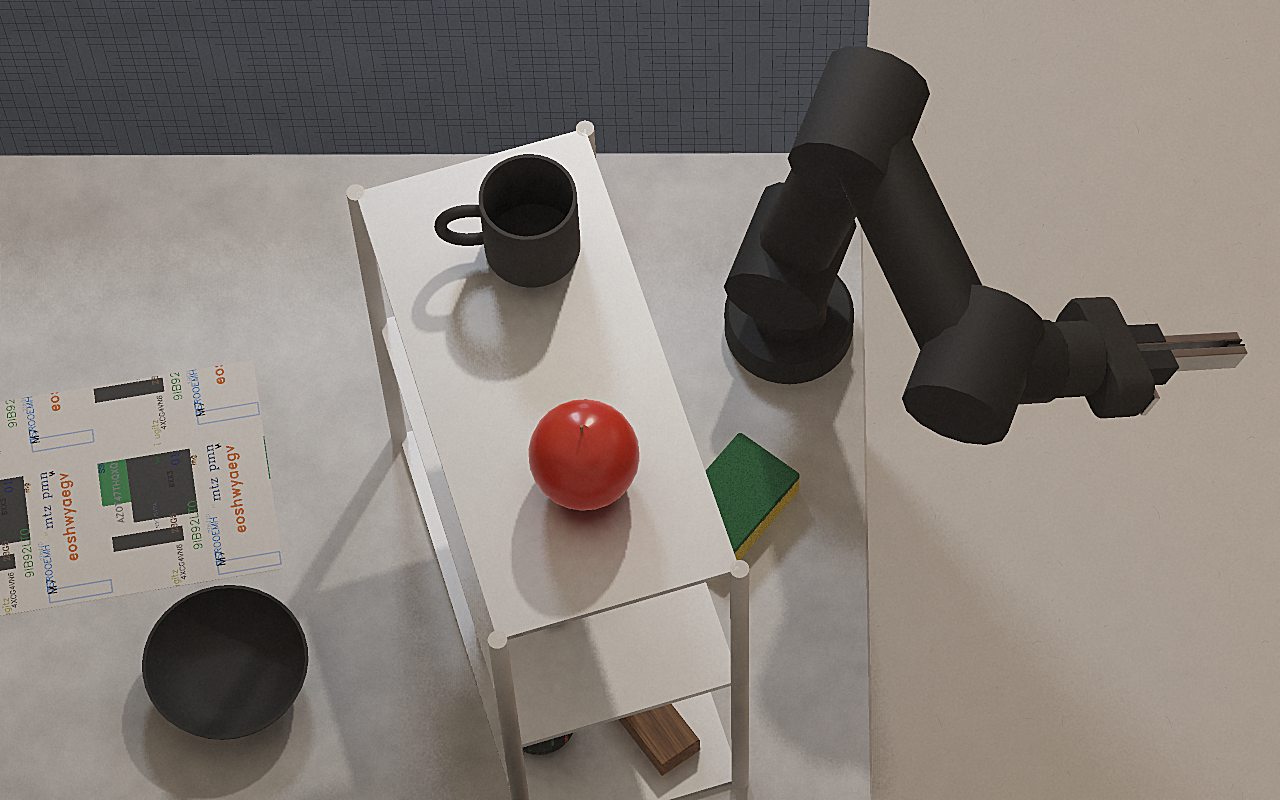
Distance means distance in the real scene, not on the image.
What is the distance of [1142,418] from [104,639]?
1537 mm

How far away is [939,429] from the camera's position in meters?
3.154

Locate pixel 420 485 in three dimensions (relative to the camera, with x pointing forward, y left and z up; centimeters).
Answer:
(348.1, 19.5, -7.6)

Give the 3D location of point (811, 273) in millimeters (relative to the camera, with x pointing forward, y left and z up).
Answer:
(3381, -148, 109)

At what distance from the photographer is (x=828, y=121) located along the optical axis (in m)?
3.146

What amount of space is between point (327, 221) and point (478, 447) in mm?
655

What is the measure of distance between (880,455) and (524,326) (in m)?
1.516

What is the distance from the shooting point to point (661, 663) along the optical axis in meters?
3.162

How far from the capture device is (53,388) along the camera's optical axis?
354.0cm

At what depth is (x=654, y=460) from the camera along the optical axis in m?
3.001

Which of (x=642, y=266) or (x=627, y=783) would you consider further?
(x=642, y=266)

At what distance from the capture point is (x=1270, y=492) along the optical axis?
448.8 centimetres

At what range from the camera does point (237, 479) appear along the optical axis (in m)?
3.495

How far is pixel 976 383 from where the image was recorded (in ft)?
10.125

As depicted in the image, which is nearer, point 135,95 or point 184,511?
point 184,511

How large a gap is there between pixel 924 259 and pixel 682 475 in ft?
0.953

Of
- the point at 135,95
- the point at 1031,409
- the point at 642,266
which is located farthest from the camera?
the point at 1031,409
